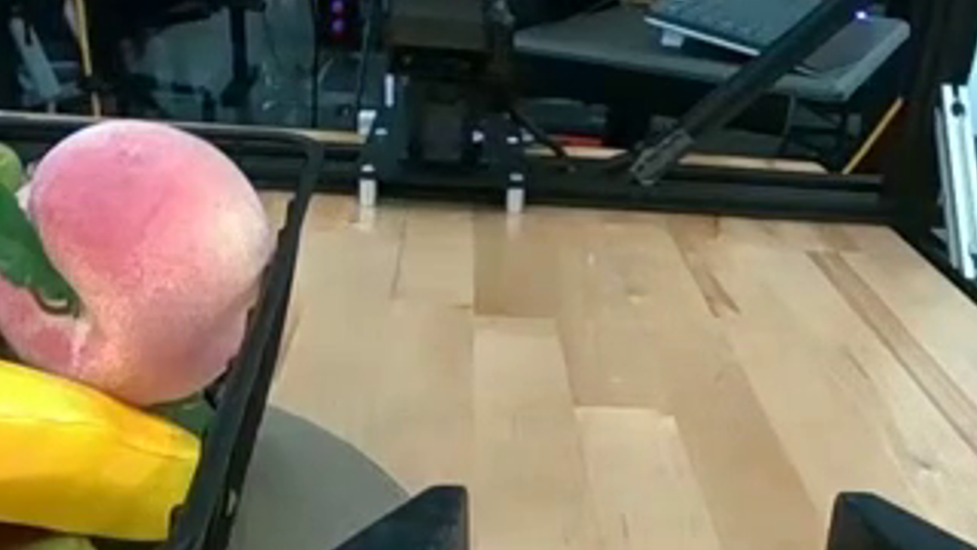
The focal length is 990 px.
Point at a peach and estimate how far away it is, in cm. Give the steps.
Pixel: (145, 206)
Opposite edges: (30, 219), (250, 302)
Apparent size = sqrt((250 - 30)^2 + (302 - 219)^2) = 235 px
Actual size: about 6.0 cm
Depth = focal length * actual size / apparent size = 990 * 6.0 / 235 = 25.3 cm
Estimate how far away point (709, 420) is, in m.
0.502
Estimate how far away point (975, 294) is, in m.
0.693
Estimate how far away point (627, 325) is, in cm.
60.3
